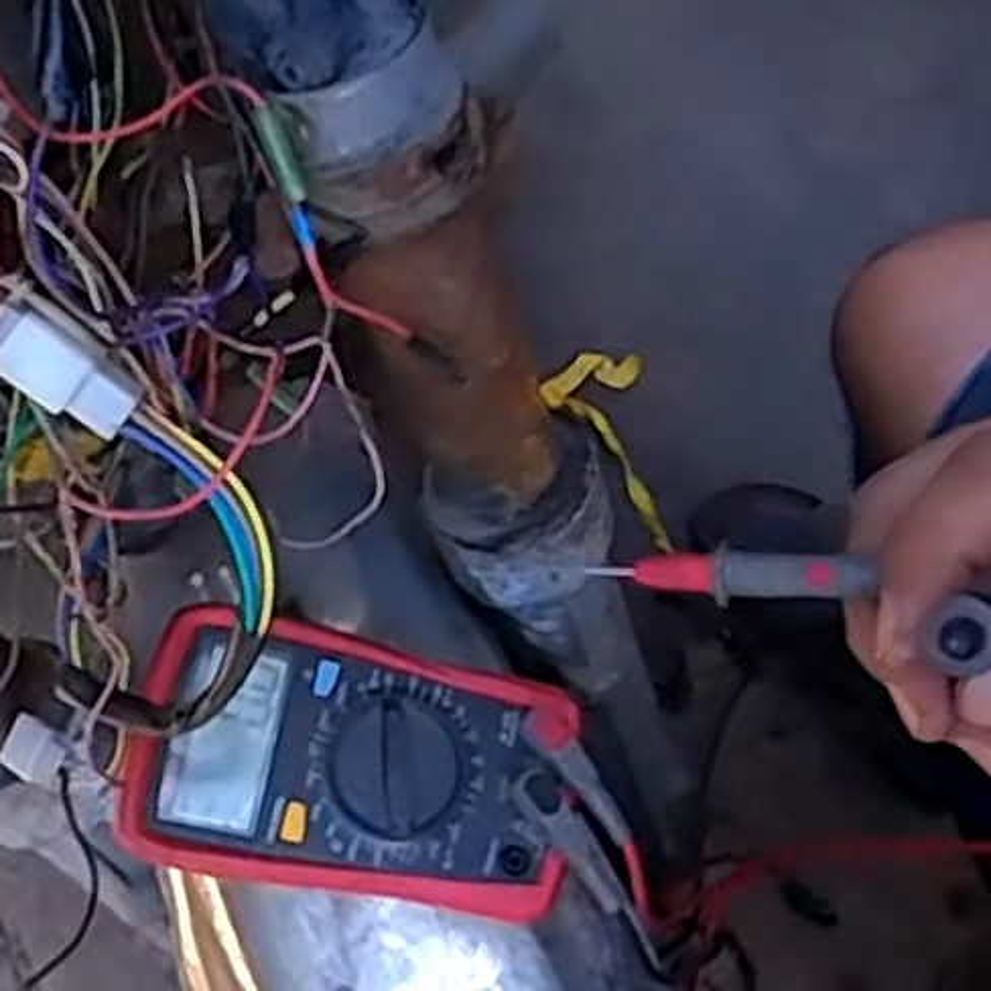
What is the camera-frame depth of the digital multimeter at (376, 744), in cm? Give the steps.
Edges: (116, 770), (564, 862)
Physical size parallel to the image plane ≈ 13.4 cm
Apparent size = √((564 - 116)² + (862 - 770)²) = 457 px
Focal length ≈ 1350 px
Distance from the camera = focal length · physical size / apparent size = 1350 · 13.4 / 457 = 39.6 cm
